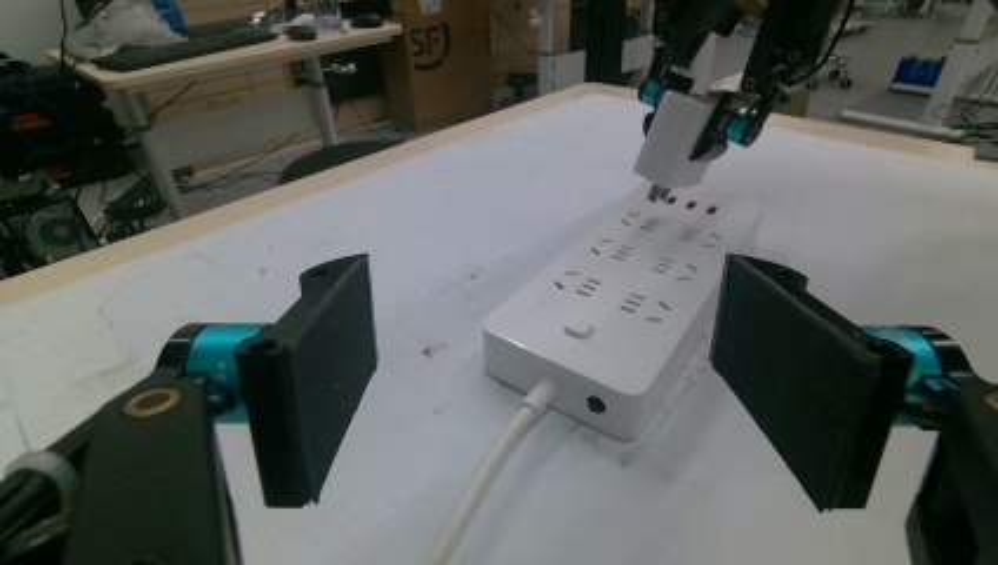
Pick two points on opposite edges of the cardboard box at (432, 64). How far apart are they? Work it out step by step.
Actual size ≈ 58.3 cm
Opposite edges: (385, 67), (491, 61)
Apparent size = sqrt((491 - 385)^2 + (67 - 61)^2) = 106 px
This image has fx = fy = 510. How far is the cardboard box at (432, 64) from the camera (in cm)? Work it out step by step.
Distance = focal length * actual size / apparent size = 510 * 58.3 / 106 = 280.5 cm
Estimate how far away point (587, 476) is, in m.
0.216
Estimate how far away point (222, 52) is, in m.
1.317
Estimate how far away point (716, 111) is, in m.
0.276
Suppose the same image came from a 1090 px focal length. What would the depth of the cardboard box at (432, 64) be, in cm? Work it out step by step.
Distance = focal length * actual size / apparent size = 1090 * 58.3 / 106 = 599.5 cm
